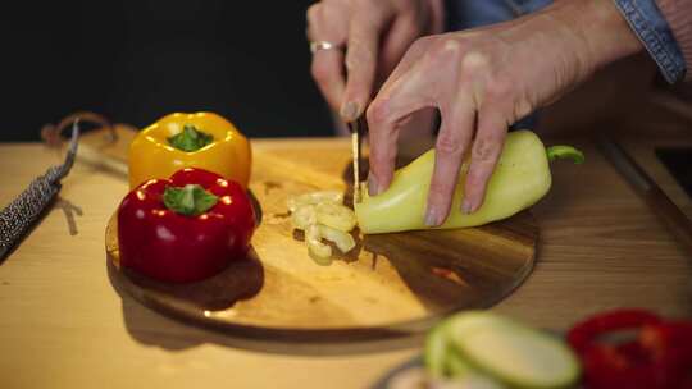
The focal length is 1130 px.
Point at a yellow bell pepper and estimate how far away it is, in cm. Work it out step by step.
Location: (499, 200)
Opposite edges: (358, 218), (583, 156)
Apparent size = sqrt((583 - 358)^2 + (218 - 156)^2) = 233 px
True size: about 14.6 cm
Distance from the camera = focal length * true size / apparent size = 1130 * 14.6 / 233 = 70.8 cm
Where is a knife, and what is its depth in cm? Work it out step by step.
Location: (356, 152)
Opposite edges: (354, 204), (359, 117)
Apparent size = sqrt((359 - 354)^2 + (204 - 117)^2) = 87 px
True size: about 5.7 cm
Distance from the camera = focal length * true size / apparent size = 1130 * 5.7 / 87 = 74.0 cm
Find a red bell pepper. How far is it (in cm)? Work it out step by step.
Location: (185, 225)
Opposite edges: (118, 241), (253, 210)
Apparent size = sqrt((253 - 118)^2 + (241 - 210)^2) = 139 px
True size: about 8.0 cm
Distance from the camera = focal length * true size / apparent size = 1130 * 8.0 / 139 = 65.0 cm
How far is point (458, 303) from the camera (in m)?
0.636
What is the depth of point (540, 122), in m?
0.876
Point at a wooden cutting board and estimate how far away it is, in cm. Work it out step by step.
Location: (345, 283)
Opposite edges: (107, 252), (529, 271)
Apparent size = sqrt((529 - 107)^2 + (271 - 252)^2) = 422 px
True size: about 24.6 cm
Distance from the camera = focal length * true size / apparent size = 1130 * 24.6 / 422 = 65.9 cm
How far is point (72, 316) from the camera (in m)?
0.643
